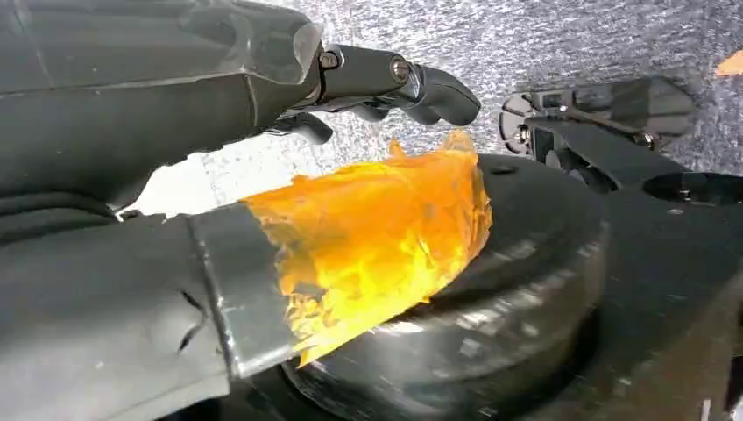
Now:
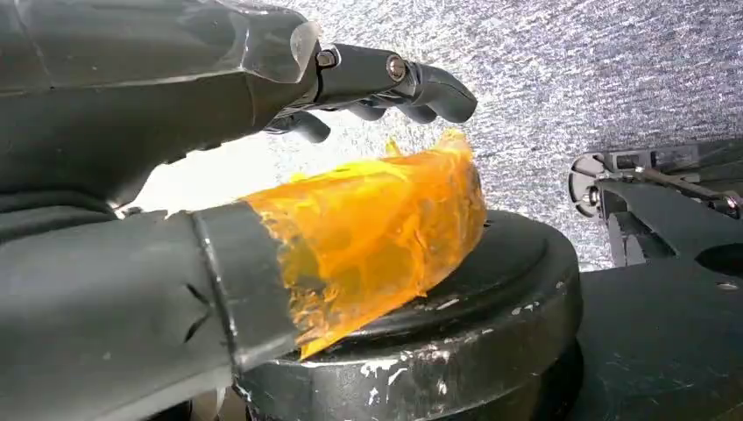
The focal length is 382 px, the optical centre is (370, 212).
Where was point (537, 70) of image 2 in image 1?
[470, 7]
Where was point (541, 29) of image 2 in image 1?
out of view
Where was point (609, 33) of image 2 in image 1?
out of view
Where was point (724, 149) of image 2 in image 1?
[631, 89]
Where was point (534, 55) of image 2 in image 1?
out of view
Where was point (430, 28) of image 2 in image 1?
out of view
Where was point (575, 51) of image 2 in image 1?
out of view
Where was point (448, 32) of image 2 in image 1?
out of view
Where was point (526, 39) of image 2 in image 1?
out of view
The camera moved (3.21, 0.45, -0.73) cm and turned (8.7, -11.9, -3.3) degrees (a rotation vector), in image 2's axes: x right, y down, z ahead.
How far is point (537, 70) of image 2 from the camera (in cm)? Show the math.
In image 1: (470, 7)
Lens distortion: small
With the camera's turn undone = (470, 7) rotated by (-8.7, 11.9, 3.3) degrees = (561, 72)
Parallax in x = 561 - 537 = 24 px
Pixels from centre = 561 - 370 = 191 px
Depth = (focal length · move right - pixels from centre · move ahead) / parallax = (382 · 3.21 - 191 · (-0.73)) / 24 = (1226.22 - (-139.43)) / 24 = 1365.65 / 24 = 56.9 cm
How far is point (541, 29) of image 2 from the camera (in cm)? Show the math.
In image 1: out of view, so can't triangulate
Depth by eye ≈ 55.9 cm
